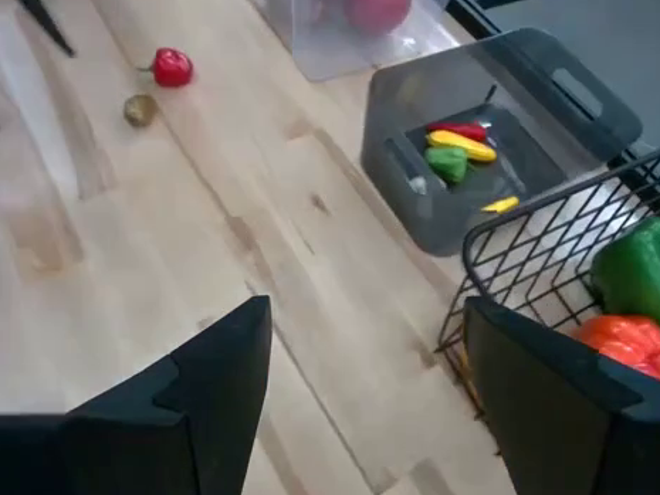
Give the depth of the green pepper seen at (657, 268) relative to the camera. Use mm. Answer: 305 mm
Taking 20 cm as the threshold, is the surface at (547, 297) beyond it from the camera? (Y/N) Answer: Y
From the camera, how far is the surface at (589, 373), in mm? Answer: 68 mm
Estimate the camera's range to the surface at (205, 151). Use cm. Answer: 38.8 cm
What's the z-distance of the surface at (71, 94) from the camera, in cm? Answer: 39.6 cm
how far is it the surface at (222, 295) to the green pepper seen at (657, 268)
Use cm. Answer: 29.9 cm
